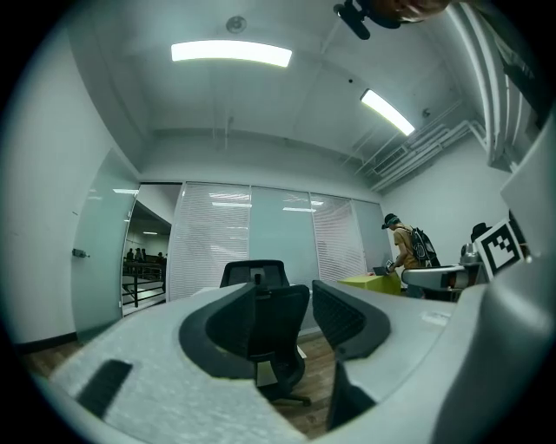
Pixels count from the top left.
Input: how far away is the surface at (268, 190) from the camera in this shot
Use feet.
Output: 6.9
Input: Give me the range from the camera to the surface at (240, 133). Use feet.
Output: 7.2
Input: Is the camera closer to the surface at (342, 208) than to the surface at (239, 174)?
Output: No
